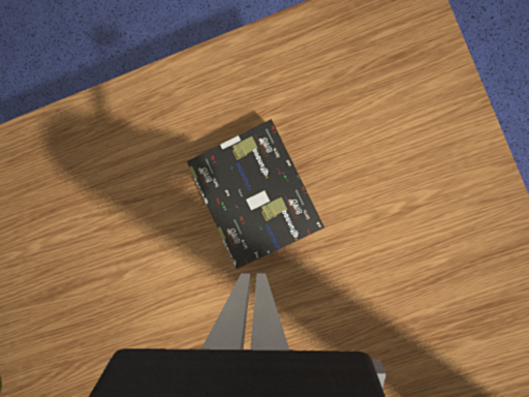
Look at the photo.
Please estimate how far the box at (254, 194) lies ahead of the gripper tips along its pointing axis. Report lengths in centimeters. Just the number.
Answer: 13.5
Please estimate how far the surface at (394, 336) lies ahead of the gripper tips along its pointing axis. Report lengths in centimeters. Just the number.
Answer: 9.9
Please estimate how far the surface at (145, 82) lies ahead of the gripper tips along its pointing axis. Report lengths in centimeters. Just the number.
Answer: 23.5
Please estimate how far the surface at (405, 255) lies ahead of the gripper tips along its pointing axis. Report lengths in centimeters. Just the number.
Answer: 13.5
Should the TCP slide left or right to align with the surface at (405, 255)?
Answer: right
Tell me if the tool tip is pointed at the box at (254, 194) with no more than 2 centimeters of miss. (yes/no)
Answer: Yes.
